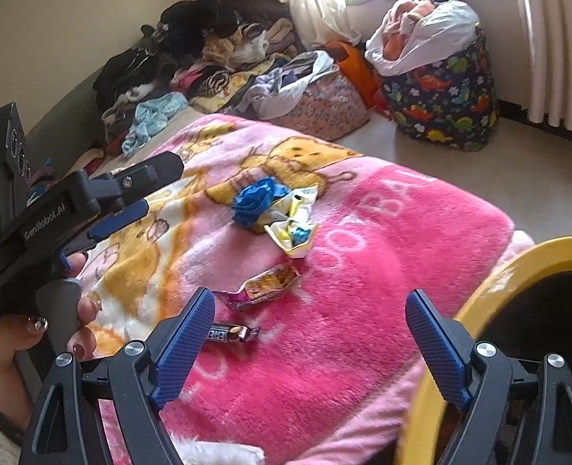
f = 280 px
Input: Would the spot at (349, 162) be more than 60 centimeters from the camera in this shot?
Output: no
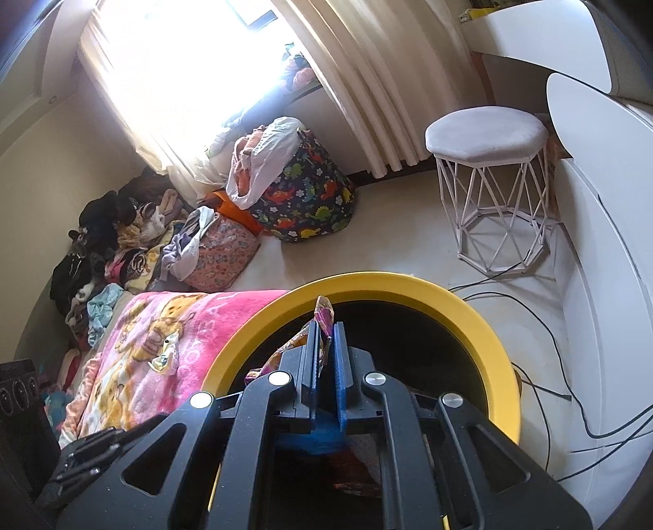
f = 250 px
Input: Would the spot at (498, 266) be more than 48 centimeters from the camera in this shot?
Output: yes
